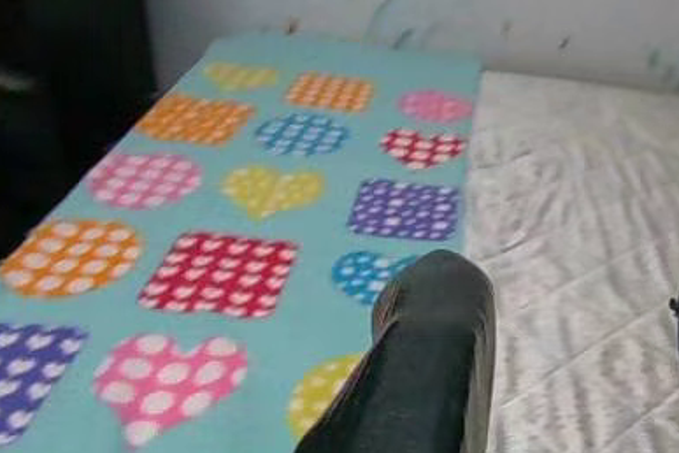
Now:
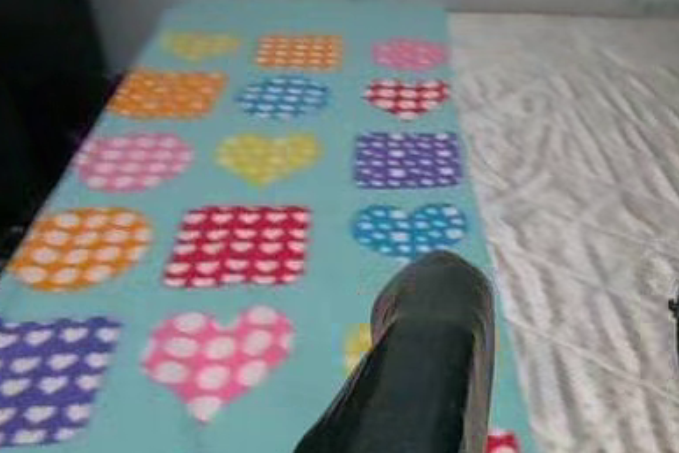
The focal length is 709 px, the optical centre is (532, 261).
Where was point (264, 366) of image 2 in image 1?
[210, 397]
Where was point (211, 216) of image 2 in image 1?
[201, 242]
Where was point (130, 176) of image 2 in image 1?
[137, 194]
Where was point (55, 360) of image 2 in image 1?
[13, 365]
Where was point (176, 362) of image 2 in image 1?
[126, 382]
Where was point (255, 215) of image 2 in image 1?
[244, 246]
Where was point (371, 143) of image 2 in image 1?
[374, 189]
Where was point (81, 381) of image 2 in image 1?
[31, 389]
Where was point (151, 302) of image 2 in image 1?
[120, 320]
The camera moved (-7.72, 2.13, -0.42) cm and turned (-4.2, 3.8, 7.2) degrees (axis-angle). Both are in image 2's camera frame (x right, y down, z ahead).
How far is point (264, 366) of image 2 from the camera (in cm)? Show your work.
In image 1: (210, 397)
Lens distortion: small
Without the rotation = (210, 397) rotated by (4.2, -3.8, -7.2) degrees = (173, 390)
Disparity in x = 173 - 264 = -91 px
Pixels from centre = 173 - 532 = -359 px
Depth = (focal length * move right - pixels from centre * move ahead) / disparity = (709 * (-7.72) - (-359) * (-0.42)) / (-91) = (-5473.48 - 150.78) / (-91) = -5624.26 / (-91) = 61.8 cm
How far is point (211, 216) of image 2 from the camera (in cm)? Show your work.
In image 1: (201, 242)
Lens distortion: small
Without the rotation = (201, 242) rotated by (4.2, -3.8, -7.2) degrees = (138, 235)
Disparity in x = 138 - 211 = -73 px
Pixels from centre = 138 - 532 = -394 px
Depth = (focal length * move right - pixels from centre * move ahead) / disparity = (709 * (-7.72) - (-394) * (-0.42)) / (-73) = (-5473.48 - 165.48) / (-73) = -5638.96 / (-73) = 77.2 cm
